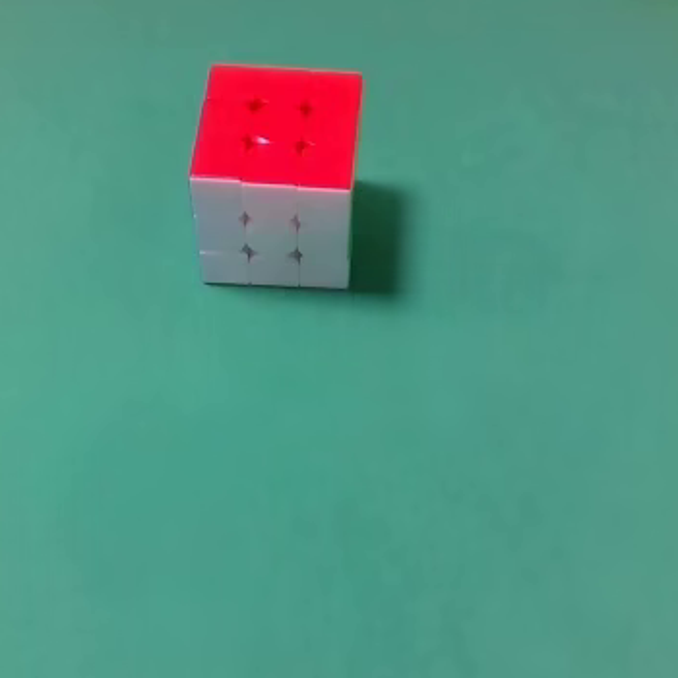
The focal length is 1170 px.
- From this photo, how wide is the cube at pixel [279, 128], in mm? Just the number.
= 55
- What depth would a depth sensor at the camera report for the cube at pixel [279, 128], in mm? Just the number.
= 407
